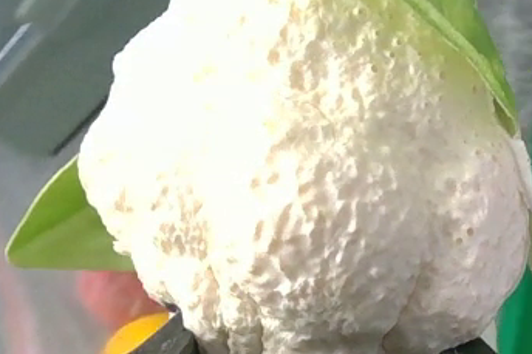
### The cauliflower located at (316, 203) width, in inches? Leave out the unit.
3.0

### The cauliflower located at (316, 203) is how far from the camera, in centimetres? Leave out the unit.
9.7

